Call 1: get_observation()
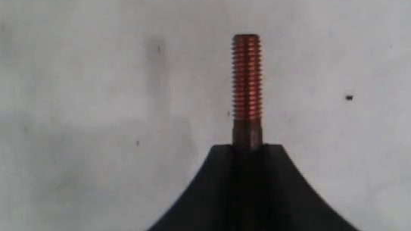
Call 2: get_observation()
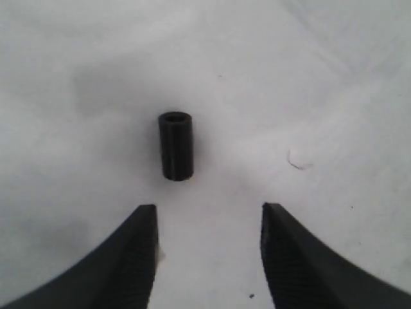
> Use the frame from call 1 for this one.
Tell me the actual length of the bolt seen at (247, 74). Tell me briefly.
It's 0.034 m long.
